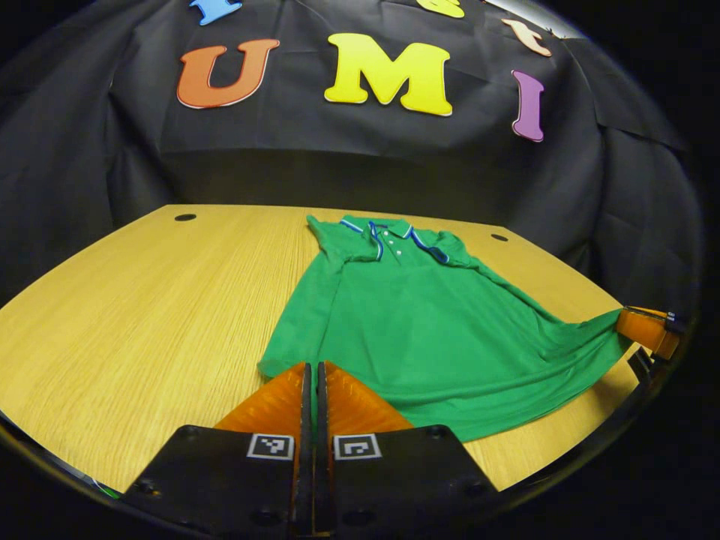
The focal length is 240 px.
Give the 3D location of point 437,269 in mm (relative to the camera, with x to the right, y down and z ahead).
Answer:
(115, -1, 342)

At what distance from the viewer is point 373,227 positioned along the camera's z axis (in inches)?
16.83

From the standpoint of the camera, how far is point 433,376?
173mm

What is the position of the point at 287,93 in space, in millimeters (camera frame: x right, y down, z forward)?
(-151, -505, 426)

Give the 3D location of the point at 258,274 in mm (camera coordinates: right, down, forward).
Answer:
(-121, 7, 269)

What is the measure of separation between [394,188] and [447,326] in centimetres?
47.1

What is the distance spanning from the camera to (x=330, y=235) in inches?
15.46

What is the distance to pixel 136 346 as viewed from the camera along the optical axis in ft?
0.417

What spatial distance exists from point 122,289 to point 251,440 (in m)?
0.280

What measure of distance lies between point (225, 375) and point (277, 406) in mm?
87

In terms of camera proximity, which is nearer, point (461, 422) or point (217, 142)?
point (461, 422)

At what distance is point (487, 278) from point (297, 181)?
0.483m

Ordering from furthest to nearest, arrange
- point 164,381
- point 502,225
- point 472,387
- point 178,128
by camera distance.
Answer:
point 502,225, point 178,128, point 472,387, point 164,381

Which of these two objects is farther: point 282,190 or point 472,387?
point 282,190

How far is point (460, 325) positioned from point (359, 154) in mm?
499

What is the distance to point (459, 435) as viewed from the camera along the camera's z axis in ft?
0.385

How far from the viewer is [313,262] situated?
312mm

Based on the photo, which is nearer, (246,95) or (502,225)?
(246,95)

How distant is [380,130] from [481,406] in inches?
24.92

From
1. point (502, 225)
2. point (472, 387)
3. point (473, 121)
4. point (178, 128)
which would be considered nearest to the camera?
point (472, 387)

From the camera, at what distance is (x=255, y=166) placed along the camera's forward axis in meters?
0.502

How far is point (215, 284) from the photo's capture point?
0.772 feet

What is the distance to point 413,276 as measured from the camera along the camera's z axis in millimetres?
316
